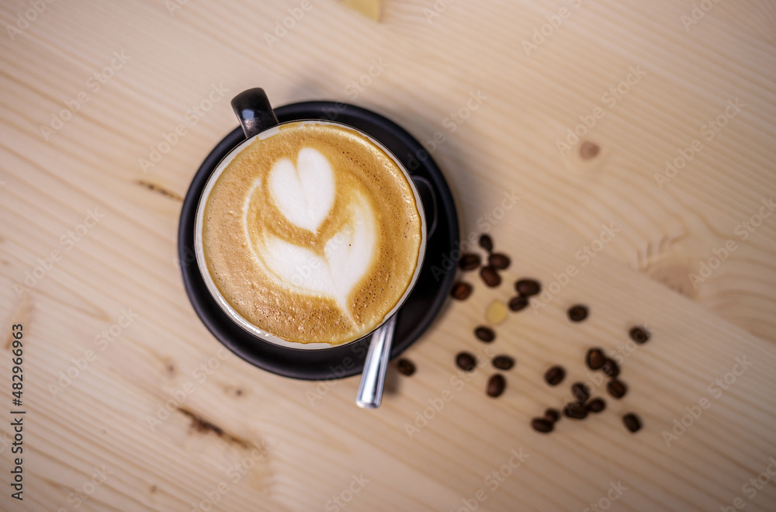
Query: What's farther from the viewpoint: the cup handle near (x=254, y=112) or the black saucer?
A: the cup handle
B: the black saucer
Result: B
Query: Is the breadth of the black saucer smaller than 3 inches?
A: Yes
B: No
Result: B
Query: For a two-finger grasp, how wide is the cup handle near (x=254, y=112)?
Result: 0.6 inches.
Query: Ignore everything else; how wide is the coffee cup?
A: 2.2 inches
B: 1.3 inches
C: 4.0 inches
Result: C
